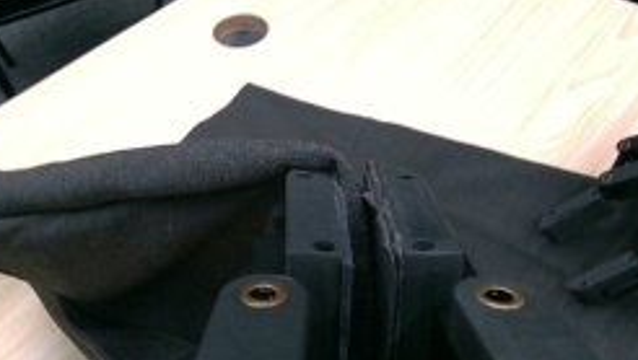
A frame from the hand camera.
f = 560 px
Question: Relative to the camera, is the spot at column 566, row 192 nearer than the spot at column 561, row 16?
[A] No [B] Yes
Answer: [B]

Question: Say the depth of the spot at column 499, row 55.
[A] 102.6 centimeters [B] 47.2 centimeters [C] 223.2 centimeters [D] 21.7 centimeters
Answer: [B]

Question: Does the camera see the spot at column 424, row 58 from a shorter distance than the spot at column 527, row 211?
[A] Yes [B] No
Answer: [B]

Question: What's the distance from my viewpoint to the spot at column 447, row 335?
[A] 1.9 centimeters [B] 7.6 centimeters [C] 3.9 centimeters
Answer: [B]

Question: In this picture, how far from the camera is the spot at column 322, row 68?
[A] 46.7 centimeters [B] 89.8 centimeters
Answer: [A]

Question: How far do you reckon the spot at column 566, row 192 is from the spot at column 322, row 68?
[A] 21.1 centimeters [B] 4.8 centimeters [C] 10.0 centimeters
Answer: [A]

